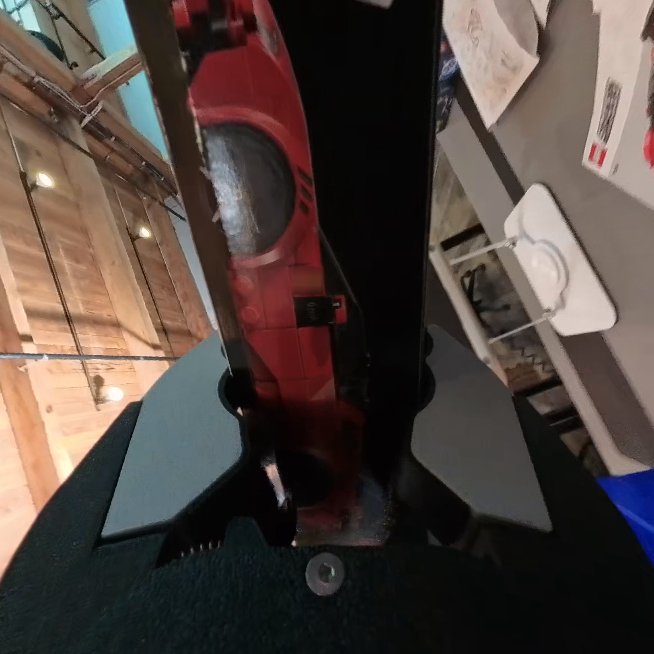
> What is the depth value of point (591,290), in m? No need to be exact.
roughly 0.44 m
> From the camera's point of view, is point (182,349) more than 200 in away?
no
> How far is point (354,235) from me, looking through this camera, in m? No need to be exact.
roughly 0.08 m
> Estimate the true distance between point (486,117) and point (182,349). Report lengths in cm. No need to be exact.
roughly 438 cm
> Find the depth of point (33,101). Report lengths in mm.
roughly 3765 mm
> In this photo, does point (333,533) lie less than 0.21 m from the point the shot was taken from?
yes
